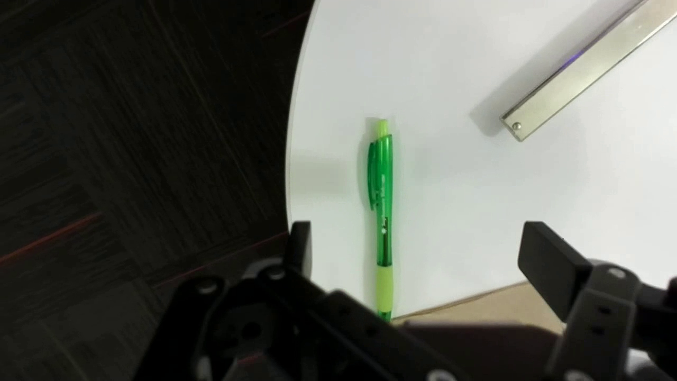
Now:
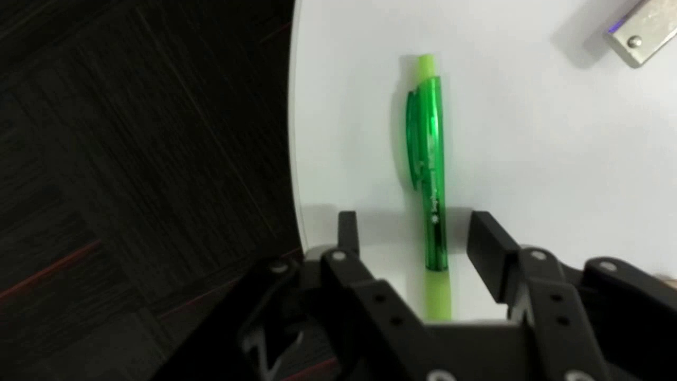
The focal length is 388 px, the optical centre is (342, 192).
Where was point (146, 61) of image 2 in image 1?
[152, 47]
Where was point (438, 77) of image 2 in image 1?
[390, 135]
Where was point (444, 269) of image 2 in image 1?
[389, 265]
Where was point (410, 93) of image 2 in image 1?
[371, 144]
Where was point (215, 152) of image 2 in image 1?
[213, 137]
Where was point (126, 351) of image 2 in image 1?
[120, 316]
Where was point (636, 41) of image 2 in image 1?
[517, 126]
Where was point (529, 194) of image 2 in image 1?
[450, 218]
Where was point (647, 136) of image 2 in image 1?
[530, 184]
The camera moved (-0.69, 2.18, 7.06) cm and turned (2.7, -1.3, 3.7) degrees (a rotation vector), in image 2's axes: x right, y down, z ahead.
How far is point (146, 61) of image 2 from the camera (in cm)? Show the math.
In image 1: (152, 47)
Lens distortion: small
Corrected for the turn = (152, 47) rotated by (-2.7, 1.3, -3.7) degrees = (158, 81)
Parallax in y = 81 − 61 = 20 px
Pixels from centre = 81 − 192 = -111 px
Depth = (focal length × move down − pixels from centre × move ahead) ÷ parallax = (388 × 2.18 − (-111) × 7.06) ÷ 20 = (845.84 − (-783.66)) ÷ 20 = 1629.5 ÷ 20 = 81.5 cm
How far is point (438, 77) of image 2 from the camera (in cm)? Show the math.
In image 1: (390, 135)
Lens distortion: small
Corrected for the turn = (390, 135) rotated by (-2.7, 1.3, -3.7) degrees = (395, 150)
Parallax in y = 150 − 77 = 73 px
Pixels from centre = 150 − 192 = -42 px
Depth = (focal length × move down − pixels from centre × move ahead) ÷ parallax = (388 × 2.18 − (-42) × 7.06) ÷ 73 = (845.84 − (-296.52)) ÷ 73 = 1142.36 ÷ 73 = 15.6 cm
